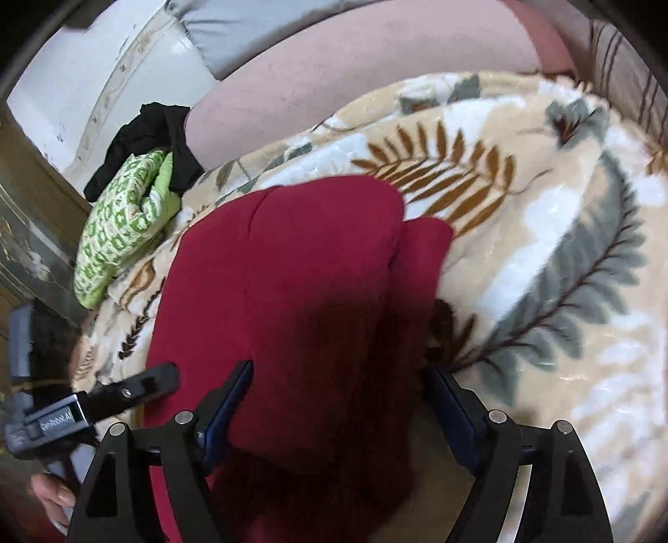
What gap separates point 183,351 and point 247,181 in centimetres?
33.0

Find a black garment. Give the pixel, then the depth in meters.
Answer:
(154, 141), 0.401 meters

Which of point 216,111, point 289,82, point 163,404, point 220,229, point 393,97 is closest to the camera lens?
point 163,404

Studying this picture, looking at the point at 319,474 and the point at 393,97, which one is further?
the point at 393,97

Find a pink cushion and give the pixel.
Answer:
(355, 75)

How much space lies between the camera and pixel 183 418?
0.226 feet

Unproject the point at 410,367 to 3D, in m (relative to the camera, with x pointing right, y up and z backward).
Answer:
(0.032, -0.030, -0.104)

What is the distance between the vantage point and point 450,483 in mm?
81

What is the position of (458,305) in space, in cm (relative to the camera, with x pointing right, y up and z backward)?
(5.7, -0.4, -11.1)

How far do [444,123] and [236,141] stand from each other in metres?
0.33

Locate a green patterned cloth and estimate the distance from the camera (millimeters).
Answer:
[125, 225], 363 millimeters

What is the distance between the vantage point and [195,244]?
0.600 feet

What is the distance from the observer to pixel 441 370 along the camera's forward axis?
96 millimetres

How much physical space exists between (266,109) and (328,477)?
1.440 feet

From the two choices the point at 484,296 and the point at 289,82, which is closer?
the point at 484,296

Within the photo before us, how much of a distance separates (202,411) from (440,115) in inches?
11.16

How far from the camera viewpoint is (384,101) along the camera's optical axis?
25.0 centimetres

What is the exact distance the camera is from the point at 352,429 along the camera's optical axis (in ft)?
0.32

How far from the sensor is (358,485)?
3.49 inches

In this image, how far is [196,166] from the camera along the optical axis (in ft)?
1.27
